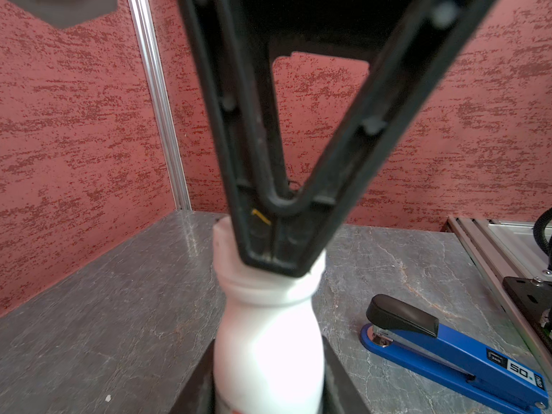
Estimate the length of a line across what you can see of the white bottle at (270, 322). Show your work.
Real size ≈ 2.9 cm
Edge pixels: (219, 322), (317, 322)
Size in pixels = 317 - 219 = 98 px
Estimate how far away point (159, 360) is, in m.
0.29
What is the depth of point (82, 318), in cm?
36.7
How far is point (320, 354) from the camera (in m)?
0.07
